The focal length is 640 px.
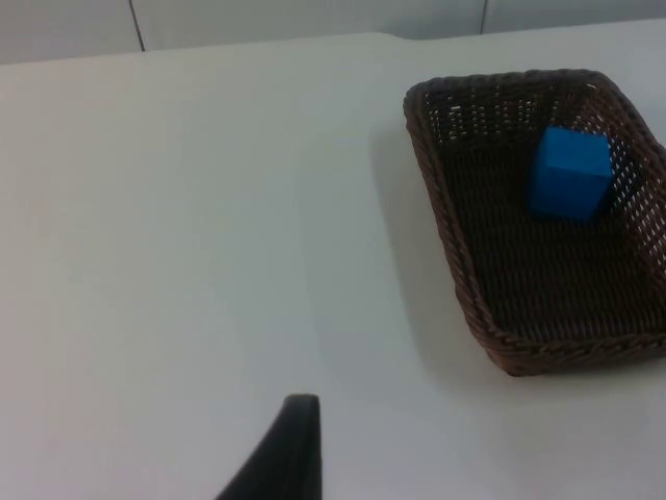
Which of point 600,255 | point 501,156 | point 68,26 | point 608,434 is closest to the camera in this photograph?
point 608,434

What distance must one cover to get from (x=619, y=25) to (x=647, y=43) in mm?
44

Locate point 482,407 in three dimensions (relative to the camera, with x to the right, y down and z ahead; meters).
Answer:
(0.098, 0.099, 0.434)

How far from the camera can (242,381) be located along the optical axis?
1.463 feet

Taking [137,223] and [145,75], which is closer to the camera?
[137,223]

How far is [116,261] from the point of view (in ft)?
1.69

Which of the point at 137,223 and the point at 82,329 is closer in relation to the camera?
the point at 82,329

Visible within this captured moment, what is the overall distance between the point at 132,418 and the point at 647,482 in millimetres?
332

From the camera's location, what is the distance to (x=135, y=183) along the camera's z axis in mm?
576

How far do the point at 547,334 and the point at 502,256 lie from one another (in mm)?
77

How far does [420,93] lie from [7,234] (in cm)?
36.7

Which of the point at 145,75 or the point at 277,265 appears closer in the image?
the point at 277,265

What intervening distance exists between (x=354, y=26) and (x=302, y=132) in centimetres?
18.9

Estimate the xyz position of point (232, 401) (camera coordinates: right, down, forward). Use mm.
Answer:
(-71, 95, 436)

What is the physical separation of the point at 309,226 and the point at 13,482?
11.14 inches

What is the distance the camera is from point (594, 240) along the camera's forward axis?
1.703ft

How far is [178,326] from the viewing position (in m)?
0.48

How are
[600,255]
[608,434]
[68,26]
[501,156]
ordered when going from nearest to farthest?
[608,434], [600,255], [501,156], [68,26]

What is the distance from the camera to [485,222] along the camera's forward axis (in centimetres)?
53.2

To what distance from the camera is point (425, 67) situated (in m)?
0.70

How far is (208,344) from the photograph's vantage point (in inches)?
18.33

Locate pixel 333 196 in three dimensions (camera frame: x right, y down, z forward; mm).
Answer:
(-3, -58, 567)

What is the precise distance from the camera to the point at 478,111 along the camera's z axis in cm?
57.4
